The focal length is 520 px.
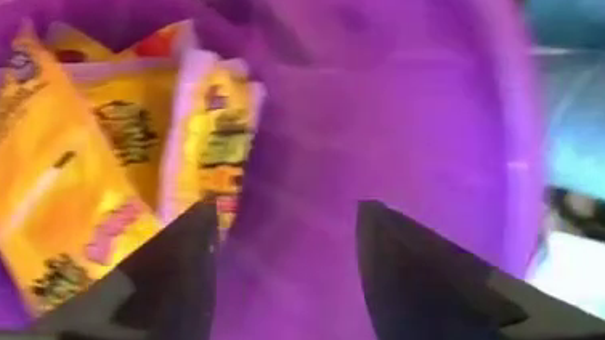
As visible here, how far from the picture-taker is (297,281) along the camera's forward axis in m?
0.19

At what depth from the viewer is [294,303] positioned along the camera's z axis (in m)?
0.18

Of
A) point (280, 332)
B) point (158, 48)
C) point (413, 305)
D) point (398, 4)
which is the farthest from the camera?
point (280, 332)

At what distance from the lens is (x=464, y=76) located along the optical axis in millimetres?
134

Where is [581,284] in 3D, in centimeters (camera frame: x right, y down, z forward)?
(89.9, 36.9, 181.6)

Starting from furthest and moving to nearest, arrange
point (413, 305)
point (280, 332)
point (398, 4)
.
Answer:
point (280, 332), point (398, 4), point (413, 305)

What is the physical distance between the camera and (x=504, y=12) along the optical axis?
118mm

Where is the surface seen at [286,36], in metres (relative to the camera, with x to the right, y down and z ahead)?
(-0.005, -0.042, 0.161)

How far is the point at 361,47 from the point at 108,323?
0.11 m

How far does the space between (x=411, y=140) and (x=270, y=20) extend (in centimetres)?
5.6

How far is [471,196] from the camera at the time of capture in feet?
0.48

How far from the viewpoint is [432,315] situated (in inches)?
3.02

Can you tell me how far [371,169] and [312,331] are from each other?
55mm

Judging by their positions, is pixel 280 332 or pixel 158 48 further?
pixel 280 332

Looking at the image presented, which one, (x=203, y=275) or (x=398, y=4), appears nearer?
(x=203, y=275)

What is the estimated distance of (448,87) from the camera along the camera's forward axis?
139 mm

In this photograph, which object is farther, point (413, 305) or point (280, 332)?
point (280, 332)

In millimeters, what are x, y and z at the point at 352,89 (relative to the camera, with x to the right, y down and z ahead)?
(15, -25, 158)

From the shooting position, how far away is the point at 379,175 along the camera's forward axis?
167mm

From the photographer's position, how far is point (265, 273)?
0.19 m

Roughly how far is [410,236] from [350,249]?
0.296 feet

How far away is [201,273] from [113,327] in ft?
0.09

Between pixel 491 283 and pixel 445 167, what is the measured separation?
79mm
